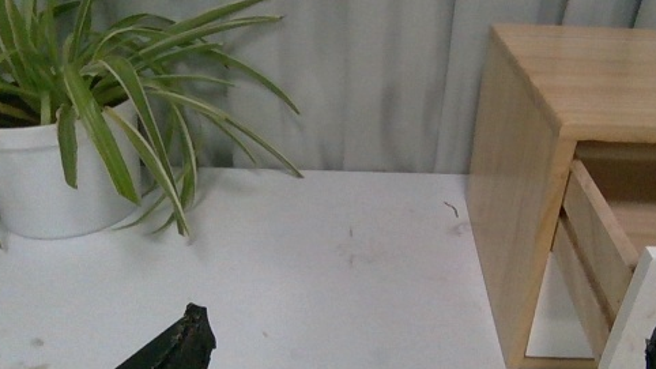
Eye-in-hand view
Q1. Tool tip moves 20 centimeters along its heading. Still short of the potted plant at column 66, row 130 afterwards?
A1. Yes

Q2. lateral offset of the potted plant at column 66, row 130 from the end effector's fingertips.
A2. Left by 0.246 meters

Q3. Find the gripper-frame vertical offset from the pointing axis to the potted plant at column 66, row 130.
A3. Down by 0.091 meters

